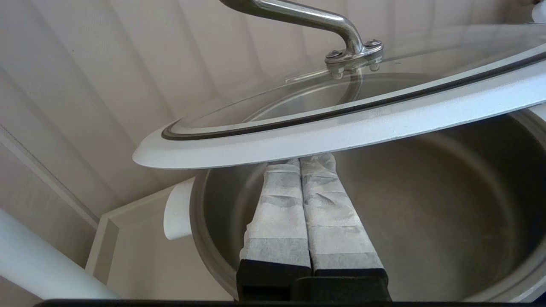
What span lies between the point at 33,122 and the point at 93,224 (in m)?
0.191

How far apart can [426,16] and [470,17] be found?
91mm

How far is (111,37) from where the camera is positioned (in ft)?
1.127

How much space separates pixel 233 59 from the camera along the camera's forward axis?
1.316 ft

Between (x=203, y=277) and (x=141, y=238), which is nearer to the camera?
(x=203, y=277)

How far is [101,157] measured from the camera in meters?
0.424

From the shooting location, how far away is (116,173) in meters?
0.445

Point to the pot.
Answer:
(426, 204)

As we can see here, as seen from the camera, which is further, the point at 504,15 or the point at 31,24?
the point at 504,15

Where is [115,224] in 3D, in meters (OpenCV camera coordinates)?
(-0.262, 0.111, 0.458)

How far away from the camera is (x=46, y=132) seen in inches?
15.01

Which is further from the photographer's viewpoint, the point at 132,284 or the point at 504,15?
the point at 504,15

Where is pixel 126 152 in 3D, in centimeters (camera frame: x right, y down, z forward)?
(-22.8, -0.7, 43.0)

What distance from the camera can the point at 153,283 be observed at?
35.9cm

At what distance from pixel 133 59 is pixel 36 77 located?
4.63 inches

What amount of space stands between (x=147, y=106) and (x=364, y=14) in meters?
0.356

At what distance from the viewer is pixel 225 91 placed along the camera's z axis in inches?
16.61

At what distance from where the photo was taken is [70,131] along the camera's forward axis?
0.390 meters
